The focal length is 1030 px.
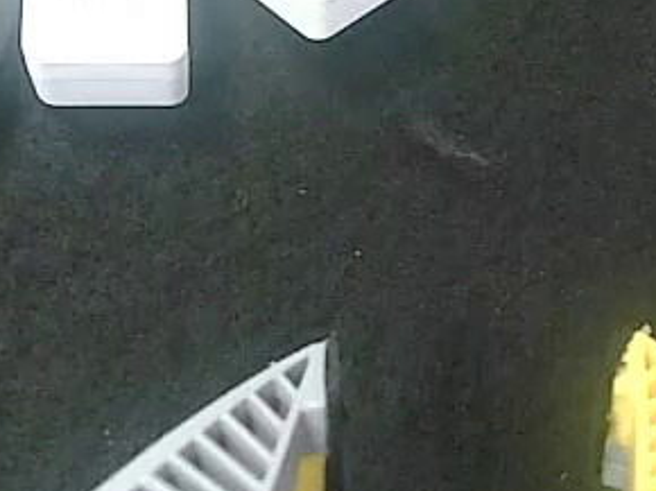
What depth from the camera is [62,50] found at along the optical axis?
206 millimetres

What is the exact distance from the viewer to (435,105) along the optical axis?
0.752ft

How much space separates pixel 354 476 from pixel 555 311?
0.053 metres

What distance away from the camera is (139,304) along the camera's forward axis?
202mm

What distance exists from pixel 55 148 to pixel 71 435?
0.061 meters

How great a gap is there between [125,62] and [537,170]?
3.50 inches

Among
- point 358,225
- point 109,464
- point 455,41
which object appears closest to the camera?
point 109,464

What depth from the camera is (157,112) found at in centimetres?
22.3

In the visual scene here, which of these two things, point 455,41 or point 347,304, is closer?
point 347,304

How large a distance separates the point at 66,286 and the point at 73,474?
3.6 centimetres

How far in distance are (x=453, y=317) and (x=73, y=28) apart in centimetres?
9.4

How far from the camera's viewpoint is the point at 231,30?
23.5 centimetres

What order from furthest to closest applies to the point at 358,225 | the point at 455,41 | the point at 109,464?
the point at 455,41, the point at 358,225, the point at 109,464

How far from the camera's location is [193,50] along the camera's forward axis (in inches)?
9.11

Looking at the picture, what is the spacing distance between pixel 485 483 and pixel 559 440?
0.017m

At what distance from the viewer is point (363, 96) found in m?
0.229

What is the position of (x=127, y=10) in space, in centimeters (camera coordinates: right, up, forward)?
(-4.0, 4.7, 21.1)

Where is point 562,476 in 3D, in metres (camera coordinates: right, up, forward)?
(0.044, -0.043, 0.191)

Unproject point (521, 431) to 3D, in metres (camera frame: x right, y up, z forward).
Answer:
(0.037, -0.035, 0.195)

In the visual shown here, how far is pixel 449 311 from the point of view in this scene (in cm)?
20.5

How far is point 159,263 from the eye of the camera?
0.206 meters

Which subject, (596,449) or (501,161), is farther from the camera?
(501,161)
